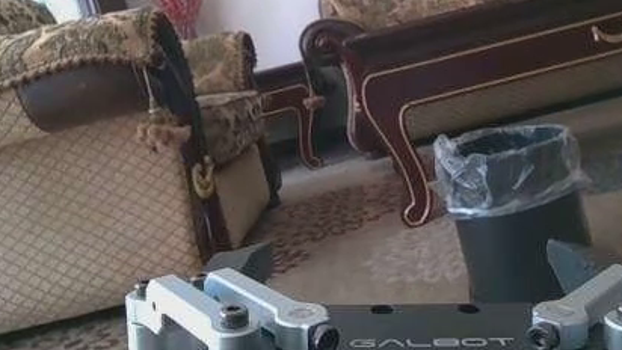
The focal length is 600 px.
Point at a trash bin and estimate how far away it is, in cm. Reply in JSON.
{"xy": [508, 180], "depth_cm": 88.3}
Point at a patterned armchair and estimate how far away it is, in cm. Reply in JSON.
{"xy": [65, 172], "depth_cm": 126.5}
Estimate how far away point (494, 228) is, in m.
0.905
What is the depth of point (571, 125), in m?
2.258
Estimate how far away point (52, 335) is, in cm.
134.0
